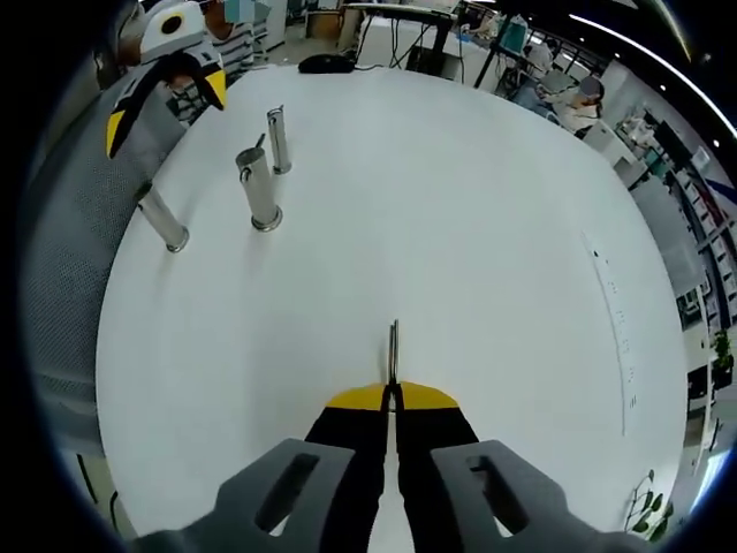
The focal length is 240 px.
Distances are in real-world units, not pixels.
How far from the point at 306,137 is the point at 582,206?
0.423 meters

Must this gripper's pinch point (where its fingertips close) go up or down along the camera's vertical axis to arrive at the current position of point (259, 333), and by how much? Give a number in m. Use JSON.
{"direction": "up", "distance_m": 0.025}

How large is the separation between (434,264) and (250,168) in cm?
14.6

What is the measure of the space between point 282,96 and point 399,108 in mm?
183

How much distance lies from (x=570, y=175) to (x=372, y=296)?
1.497 feet

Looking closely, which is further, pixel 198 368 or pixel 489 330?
pixel 489 330

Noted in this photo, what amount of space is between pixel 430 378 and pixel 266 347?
0.350 feet

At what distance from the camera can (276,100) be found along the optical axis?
266 mm

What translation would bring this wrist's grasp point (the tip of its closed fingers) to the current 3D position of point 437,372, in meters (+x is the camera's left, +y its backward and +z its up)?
(-0.031, -0.024, -0.001)

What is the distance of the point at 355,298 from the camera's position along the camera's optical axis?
0.161 metres

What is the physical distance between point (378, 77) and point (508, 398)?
52.3 centimetres

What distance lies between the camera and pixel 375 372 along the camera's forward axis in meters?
0.143

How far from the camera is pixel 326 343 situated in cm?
14.5

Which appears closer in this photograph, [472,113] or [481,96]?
[472,113]

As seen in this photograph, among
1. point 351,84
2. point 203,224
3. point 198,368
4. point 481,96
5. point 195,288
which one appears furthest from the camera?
point 481,96

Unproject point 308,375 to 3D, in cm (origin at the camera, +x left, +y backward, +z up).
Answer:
(4.7, -13.5, -6.0)

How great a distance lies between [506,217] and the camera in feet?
0.746

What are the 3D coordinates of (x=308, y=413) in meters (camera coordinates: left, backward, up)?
(0.046, -0.125, -0.082)

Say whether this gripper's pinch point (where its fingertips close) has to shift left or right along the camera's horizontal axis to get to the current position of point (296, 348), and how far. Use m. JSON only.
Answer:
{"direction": "left", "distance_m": 0.059}

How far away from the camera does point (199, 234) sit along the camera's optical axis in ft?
0.521

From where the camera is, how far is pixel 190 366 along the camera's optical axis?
0.117 m

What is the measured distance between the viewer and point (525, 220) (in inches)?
9.18

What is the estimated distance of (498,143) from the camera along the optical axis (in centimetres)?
30.4

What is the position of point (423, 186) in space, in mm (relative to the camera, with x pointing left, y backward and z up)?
(-37, -221, 88)

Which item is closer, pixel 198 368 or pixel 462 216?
pixel 198 368

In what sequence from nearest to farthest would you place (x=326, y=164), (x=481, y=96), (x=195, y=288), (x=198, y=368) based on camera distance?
(x=198, y=368)
(x=195, y=288)
(x=326, y=164)
(x=481, y=96)

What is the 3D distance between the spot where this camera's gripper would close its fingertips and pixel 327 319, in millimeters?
59
